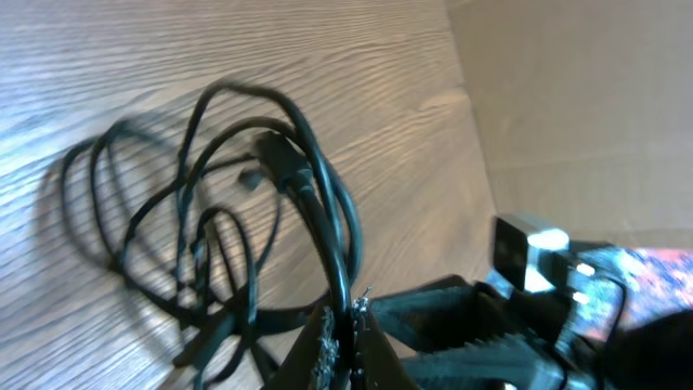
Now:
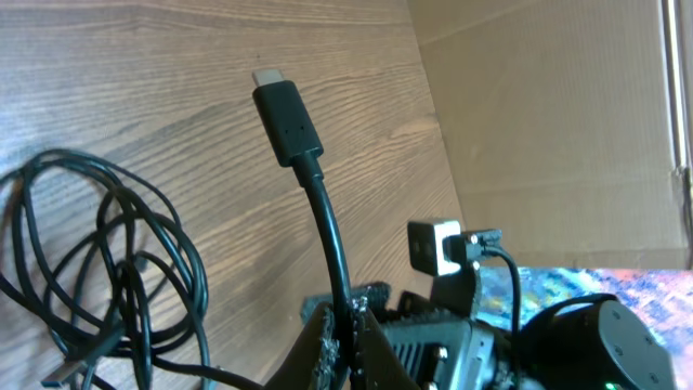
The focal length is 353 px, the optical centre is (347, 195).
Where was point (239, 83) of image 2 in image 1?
[259, 50]
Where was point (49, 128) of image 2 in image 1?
[55, 96]
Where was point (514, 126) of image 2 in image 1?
[552, 95]
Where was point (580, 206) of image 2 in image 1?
[624, 181]
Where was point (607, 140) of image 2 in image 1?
[660, 108]
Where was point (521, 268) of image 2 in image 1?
hidden
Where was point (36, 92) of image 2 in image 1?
[39, 56]
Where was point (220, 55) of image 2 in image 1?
[238, 18]
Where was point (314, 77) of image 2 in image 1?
[338, 43]
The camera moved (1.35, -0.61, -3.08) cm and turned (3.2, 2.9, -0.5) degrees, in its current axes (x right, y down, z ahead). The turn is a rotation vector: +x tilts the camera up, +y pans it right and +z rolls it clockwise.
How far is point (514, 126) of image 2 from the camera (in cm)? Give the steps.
In image 1: (552, 95)
Lens distortion: small
With the camera's turn undone = (552, 95) rotated by (-3.2, -2.9, 0.5) degrees = (527, 120)
Shift in x = 527 - 514 = 13 px
Pixels from centre = 527 - 347 = 180 px
Depth = (focal length * move right - pixels from centre * move ahead) / shift = (353 * 1.35 - 180 * (-3.08)) / 13 = (476.55 - (-554.4)) / 13 = 1030.95 / 13 = 79.3 cm
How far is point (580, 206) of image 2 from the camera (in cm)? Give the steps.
In image 1: (624, 181)
Lens distortion: small
With the camera's turn undone = (624, 181) rotated by (-3.2, -2.9, 0.5) degrees = (596, 203)
Shift in x = 596 - 580 = 16 px
Pixels from centre = 596 - 347 = 249 px
Depth = (focal length * move right - pixels from centre * move ahead) / shift = (353 * 1.35 - 249 * (-3.08)) / 16 = (476.55 - (-766.92)) / 16 = 1243.47 / 16 = 77.7 cm
